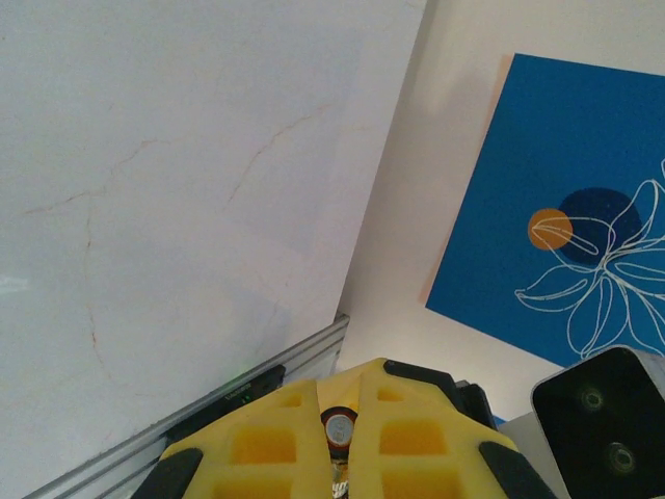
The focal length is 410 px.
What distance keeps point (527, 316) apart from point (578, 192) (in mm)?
197

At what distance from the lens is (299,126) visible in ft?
1.38

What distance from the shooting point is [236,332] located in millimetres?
455

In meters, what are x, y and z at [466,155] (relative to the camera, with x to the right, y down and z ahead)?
(0.209, -0.147, 0.641)

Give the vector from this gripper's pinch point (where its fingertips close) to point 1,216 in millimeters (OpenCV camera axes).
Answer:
(-179, -52, 123)

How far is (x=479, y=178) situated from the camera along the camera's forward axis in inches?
25.01

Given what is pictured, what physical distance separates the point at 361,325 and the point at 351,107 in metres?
0.41

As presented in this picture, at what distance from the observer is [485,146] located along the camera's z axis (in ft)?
2.06

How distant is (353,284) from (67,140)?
573 mm

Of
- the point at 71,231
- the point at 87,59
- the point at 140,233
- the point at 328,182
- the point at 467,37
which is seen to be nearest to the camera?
the point at 87,59

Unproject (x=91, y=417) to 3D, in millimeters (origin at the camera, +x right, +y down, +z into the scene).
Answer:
(-191, 133, 320)

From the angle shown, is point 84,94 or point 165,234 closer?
point 84,94

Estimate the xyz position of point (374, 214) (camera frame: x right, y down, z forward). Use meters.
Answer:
(0.073, -0.060, 0.722)

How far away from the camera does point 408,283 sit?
707mm

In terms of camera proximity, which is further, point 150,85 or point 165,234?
point 165,234

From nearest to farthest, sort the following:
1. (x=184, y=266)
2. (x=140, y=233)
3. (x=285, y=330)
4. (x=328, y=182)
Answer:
(x=140, y=233), (x=184, y=266), (x=328, y=182), (x=285, y=330)

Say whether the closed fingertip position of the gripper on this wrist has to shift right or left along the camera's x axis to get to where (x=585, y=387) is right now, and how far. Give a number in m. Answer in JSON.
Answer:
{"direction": "right", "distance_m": 0.084}

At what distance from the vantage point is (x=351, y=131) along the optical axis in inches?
20.38

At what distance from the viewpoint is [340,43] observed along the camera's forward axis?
0.43 metres

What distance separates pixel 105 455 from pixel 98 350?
4.40 inches

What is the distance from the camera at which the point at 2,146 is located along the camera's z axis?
0.21 metres

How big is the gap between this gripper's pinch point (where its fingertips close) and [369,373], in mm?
40

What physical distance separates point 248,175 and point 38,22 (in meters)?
0.19

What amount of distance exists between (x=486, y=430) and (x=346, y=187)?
509mm

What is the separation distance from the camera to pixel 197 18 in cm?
27.6

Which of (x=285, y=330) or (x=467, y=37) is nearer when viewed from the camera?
(x=285, y=330)

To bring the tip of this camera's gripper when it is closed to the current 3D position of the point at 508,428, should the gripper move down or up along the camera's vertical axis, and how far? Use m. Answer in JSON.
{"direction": "down", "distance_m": 0.038}
